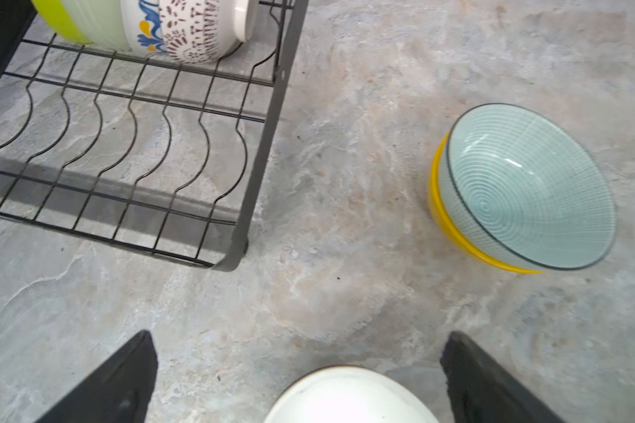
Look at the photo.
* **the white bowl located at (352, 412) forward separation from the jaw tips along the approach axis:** 5 cm
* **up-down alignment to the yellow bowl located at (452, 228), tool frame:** down: 4 cm
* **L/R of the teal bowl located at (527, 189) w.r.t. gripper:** right
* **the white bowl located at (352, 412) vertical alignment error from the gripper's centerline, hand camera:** down: 14 cm
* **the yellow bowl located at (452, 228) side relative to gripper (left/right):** right
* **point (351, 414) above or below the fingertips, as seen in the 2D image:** below
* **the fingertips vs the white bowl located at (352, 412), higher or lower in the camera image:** higher
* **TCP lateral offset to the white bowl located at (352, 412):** right: 3 cm
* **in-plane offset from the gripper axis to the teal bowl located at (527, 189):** right: 18 cm and down: 3 cm
